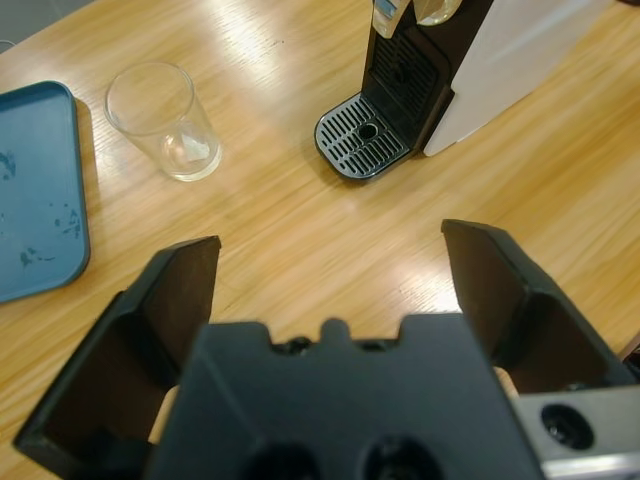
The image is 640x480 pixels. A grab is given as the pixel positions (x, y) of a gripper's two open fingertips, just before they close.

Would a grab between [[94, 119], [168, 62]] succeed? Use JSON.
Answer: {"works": false, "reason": "slips"}

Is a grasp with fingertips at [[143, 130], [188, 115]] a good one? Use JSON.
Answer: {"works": false, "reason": "misses"}

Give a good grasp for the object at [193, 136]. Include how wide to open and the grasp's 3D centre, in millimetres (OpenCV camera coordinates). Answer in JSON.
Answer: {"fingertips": [[117, 142], [204, 88]], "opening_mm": 90, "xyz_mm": [-147, -128, 263]}

